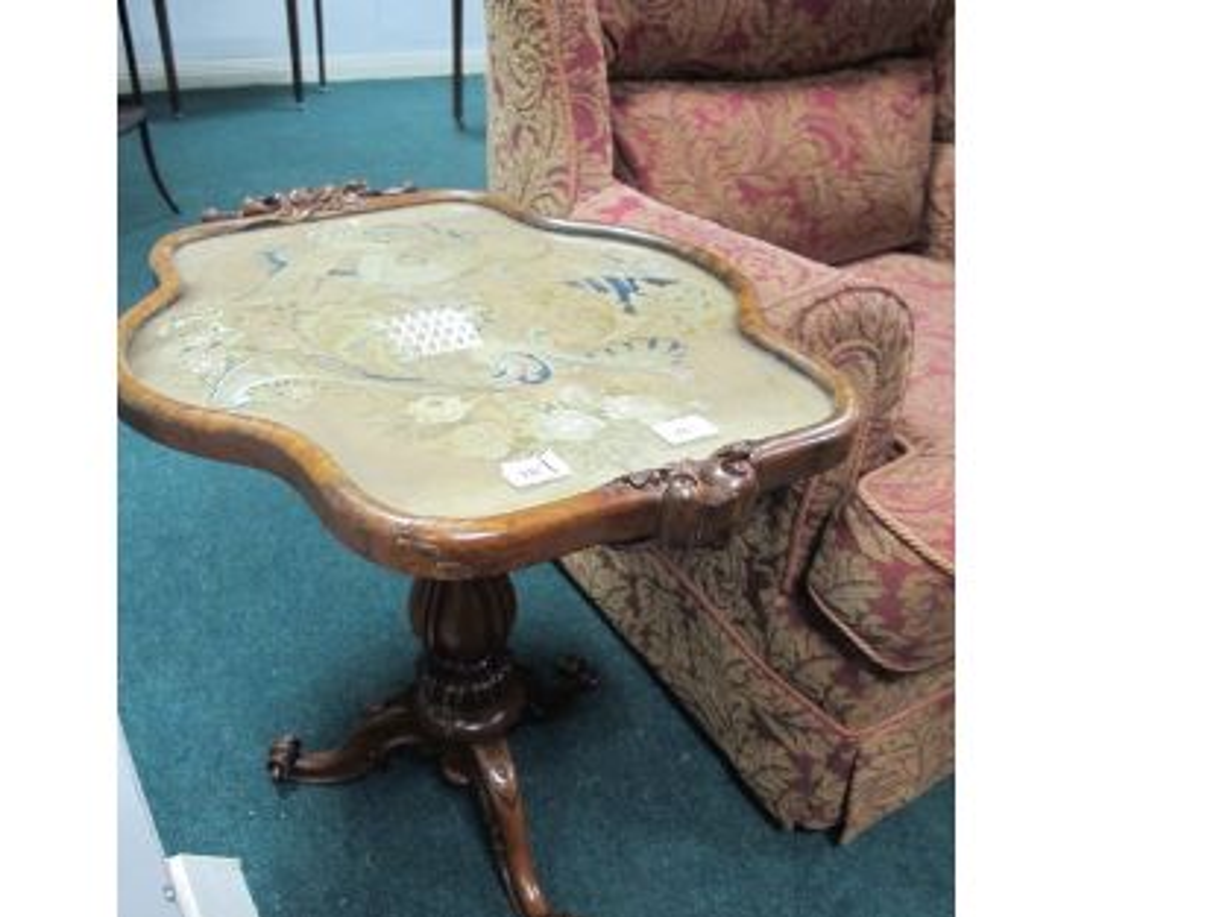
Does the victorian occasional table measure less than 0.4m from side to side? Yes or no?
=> No
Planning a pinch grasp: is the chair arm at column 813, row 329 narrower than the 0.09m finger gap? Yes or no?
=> No
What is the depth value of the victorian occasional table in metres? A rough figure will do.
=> Approximately 1.3m
